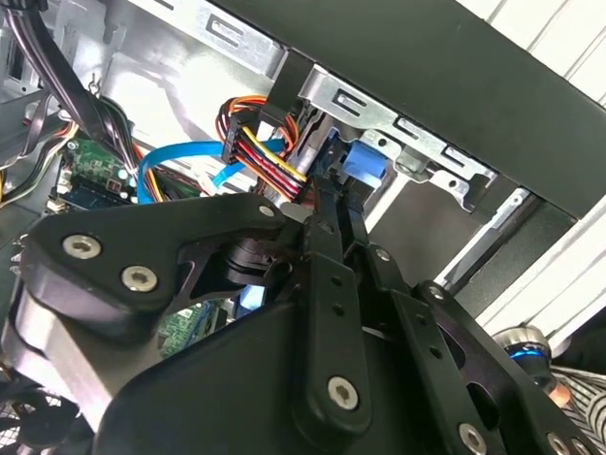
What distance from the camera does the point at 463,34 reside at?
11.8 cm

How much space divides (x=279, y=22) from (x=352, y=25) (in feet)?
0.07

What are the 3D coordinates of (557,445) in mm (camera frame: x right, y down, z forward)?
(51, 44, 77)

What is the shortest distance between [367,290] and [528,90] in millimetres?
87

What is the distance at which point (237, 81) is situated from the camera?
0.950 feet

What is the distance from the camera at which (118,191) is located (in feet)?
1.02

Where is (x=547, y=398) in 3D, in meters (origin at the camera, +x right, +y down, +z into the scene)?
(0.058, 0.041, 0.090)

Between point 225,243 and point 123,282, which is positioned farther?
point 225,243

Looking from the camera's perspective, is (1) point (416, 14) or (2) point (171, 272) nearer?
(2) point (171, 272)

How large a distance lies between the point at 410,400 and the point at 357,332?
0.02 m

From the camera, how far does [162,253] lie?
7.9cm

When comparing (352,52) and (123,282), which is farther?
(352,52)

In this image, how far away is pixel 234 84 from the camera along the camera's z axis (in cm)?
29.1

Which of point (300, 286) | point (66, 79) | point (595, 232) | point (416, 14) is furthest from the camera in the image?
point (595, 232)

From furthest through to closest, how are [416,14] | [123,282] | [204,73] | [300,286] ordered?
[204,73] > [416,14] > [300,286] > [123,282]

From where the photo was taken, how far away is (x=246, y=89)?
29.2cm

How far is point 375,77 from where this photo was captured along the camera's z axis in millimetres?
125

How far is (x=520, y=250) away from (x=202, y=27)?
5.78 inches

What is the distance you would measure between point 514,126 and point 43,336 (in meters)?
0.15

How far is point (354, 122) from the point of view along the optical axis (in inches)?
5.41

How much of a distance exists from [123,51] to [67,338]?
273mm

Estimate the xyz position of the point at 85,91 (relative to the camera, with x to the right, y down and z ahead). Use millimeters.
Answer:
(-102, -64, 180)

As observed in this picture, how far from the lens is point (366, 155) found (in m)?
0.15
